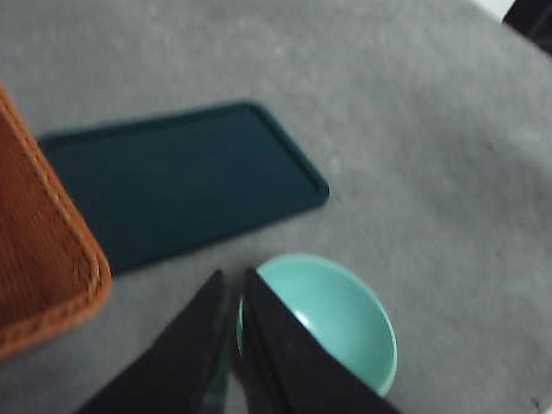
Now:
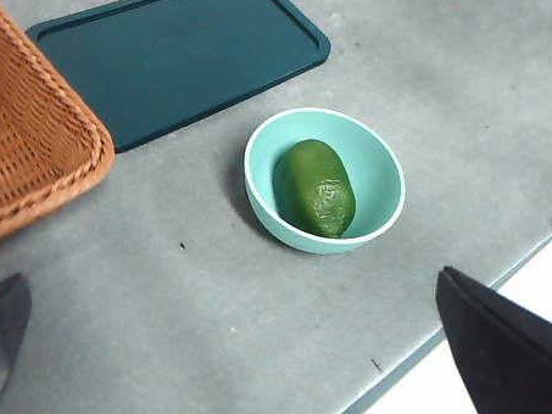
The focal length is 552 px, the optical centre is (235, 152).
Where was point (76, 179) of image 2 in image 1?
[68, 312]
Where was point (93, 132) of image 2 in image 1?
[92, 260]
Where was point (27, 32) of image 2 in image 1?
[39, 142]
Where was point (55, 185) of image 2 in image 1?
[45, 316]
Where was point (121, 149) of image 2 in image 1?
[113, 274]
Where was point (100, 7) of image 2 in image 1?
[112, 125]
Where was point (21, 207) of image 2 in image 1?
[6, 338]
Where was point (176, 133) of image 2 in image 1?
[170, 263]
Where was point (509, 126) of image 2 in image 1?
[496, 295]
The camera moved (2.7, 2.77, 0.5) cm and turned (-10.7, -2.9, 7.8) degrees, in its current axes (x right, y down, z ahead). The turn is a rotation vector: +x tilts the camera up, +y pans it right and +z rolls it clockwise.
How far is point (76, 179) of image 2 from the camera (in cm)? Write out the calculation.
In image 1: (68, 312)
Lens distortion: small
Without the rotation = (68, 312) rotated by (10.7, 2.9, -7.8) degrees = (119, 222)
Parallax in x = 119 - 76 = 43 px
Pixels from centre = 119 - 235 = -116 px
Depth = (focal length * move right - pixels from centre * move ahead) / parallax = (552 * 2.7 - (-116) * 0.5) / 43 = (1490.4 - (-58)) / 43 = 1548.4 / 43 = 36.0 cm
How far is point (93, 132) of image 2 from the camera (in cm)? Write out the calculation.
In image 1: (92, 260)
Lens distortion: small
Without the rotation = (92, 260) rotated by (10.7, 2.9, -7.8) degrees = (133, 171)
Parallax in x = 133 - 93 = 40 px
Pixels from centre = 133 - 235 = -102 px
Depth = (focal length * move right - pixels from centre * move ahead) / parallax = (552 * 2.7 - (-102) * 0.5) / 40 = (1490.4 - (-51)) / 40 = 1541.4 / 40 = 38.5 cm
